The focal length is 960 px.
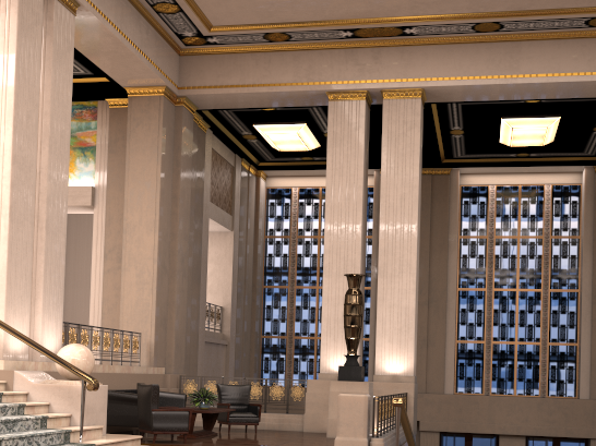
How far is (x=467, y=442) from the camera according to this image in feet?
77.2

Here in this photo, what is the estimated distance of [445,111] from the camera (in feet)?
66.1

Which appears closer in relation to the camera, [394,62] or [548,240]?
[394,62]

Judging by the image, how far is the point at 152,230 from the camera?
58.9 feet

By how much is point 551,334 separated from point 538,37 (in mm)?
9018

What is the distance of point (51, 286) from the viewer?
528 inches

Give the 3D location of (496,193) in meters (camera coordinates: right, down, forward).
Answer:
(5.03, -0.71, 24.93)

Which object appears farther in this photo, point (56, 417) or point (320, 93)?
point (320, 93)

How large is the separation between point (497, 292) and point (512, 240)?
138 centimetres

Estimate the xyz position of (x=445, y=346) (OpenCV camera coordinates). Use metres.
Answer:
(3.69, 3.08, 23.96)

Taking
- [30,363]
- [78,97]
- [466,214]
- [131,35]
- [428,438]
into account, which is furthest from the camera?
[466,214]

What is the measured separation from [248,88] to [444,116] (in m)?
4.40

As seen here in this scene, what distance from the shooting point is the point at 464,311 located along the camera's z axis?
968 inches

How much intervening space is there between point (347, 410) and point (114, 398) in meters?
4.09

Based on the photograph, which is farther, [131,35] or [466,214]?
[466,214]

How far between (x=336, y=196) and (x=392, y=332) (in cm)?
273

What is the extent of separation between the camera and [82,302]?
1047 inches

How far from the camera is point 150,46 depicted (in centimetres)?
1733

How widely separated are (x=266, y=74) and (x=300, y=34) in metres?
1.04

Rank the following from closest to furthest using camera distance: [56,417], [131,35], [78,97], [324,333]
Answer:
[56,417]
[131,35]
[324,333]
[78,97]

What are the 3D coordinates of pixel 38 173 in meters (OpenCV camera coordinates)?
(-3.60, -0.68, 13.42)

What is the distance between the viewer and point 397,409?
39.7 ft

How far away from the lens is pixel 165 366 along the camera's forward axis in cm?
1823
